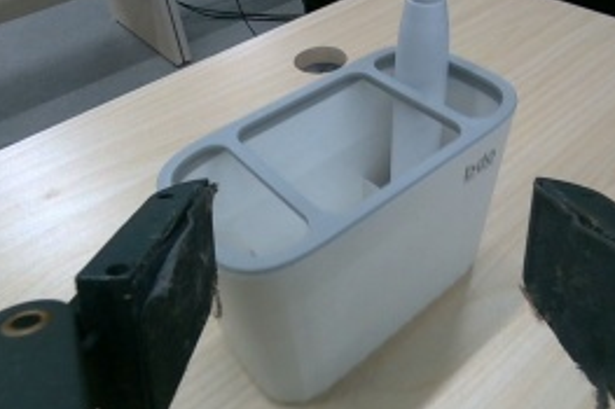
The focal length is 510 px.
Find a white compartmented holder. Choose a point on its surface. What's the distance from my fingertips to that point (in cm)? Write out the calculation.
Where the fingertips would meet: at (375, 209), depth ≈ 11.4 cm
White compartmented holder: at (347, 239), depth ≈ 17.5 cm
Forward = object depth - fingertip depth = 17.5 - 11.4 = 6.1 cm
Right of the fingertips ≈ -0.4 cm
Down from the fingertips ≈ 1.4 cm
Straight-line distance = √(forward² + right² + down²) = √(6.1² + (-0.4)² + 1.4²) = 6.3 cm
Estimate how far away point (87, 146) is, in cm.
38.7
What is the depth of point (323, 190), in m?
0.27
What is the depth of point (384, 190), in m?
0.18
